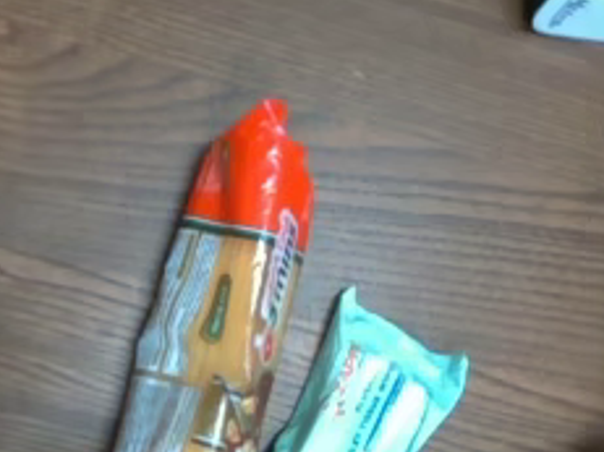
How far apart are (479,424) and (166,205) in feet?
0.694

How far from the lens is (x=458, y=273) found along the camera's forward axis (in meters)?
0.494

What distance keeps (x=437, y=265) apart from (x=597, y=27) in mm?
181

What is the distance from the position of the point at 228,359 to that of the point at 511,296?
7.25 inches

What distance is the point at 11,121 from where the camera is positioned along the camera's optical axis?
448 mm

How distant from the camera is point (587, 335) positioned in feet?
1.660

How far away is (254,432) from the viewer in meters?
0.407

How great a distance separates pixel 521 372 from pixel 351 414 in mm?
116

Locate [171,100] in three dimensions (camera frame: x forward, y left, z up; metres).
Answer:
(0.472, 0.074, 0.071)

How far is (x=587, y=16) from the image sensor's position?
0.514 m

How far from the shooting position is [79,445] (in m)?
0.427

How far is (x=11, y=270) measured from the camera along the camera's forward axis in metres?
0.434

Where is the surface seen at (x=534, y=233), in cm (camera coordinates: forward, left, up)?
(51.1, -13.6, -0.4)

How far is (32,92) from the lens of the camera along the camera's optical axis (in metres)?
0.454

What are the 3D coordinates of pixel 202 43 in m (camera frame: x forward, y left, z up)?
(0.483, 0.058, 0.105)

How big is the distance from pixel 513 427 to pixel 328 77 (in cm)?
22.5

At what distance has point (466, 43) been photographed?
1.718ft

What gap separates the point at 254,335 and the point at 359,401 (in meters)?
0.068
